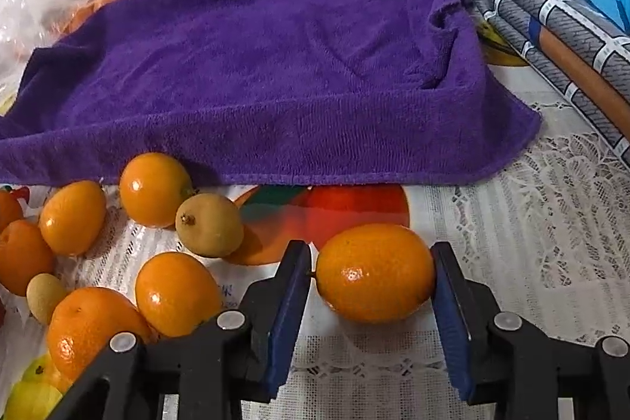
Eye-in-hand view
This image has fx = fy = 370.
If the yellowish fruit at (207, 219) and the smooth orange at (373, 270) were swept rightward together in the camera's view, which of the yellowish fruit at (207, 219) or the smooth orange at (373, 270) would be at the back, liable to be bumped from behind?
The yellowish fruit.
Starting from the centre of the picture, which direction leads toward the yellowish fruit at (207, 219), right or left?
Left.
